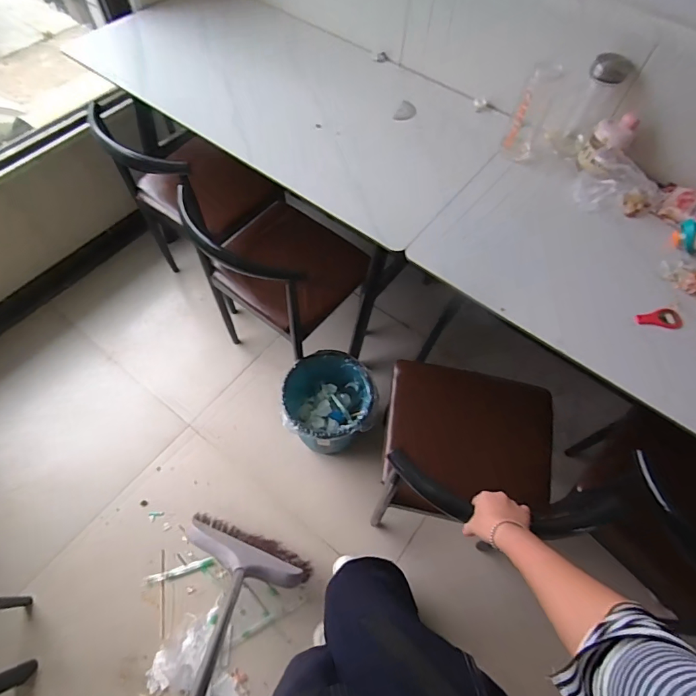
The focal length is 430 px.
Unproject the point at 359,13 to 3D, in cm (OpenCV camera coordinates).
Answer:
(3.1, -93.3, 119.6)

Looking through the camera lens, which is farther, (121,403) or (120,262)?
(120,262)

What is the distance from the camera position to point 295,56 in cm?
122.1

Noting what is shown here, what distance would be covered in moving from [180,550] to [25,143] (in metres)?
1.337

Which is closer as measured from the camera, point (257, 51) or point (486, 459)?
point (486, 459)

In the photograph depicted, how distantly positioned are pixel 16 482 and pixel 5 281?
2.260 feet

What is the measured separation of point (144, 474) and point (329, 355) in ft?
2.219

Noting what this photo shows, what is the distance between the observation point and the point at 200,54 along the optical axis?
3.982 ft

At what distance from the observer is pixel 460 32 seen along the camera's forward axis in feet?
3.579

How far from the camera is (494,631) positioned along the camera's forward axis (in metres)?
0.958

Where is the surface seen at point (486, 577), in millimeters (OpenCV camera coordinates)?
(318, 527, 982)

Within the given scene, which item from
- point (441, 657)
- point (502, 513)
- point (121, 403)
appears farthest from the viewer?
point (121, 403)

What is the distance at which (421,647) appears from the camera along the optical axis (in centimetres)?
49.5

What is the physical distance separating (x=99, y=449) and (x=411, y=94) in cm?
142.7

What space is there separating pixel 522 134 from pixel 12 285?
1.693m

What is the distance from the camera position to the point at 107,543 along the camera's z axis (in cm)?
120.7

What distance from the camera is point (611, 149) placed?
94.0 centimetres

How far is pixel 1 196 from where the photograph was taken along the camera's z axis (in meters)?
1.328

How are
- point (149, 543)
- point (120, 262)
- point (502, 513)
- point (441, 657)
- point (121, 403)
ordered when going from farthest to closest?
1. point (120, 262)
2. point (121, 403)
3. point (149, 543)
4. point (502, 513)
5. point (441, 657)

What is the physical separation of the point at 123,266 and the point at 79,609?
3.767ft

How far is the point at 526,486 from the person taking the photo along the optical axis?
964 mm

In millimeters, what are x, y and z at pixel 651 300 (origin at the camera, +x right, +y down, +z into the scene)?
(626, -98, 882)

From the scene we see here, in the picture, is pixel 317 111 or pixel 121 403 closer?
pixel 317 111
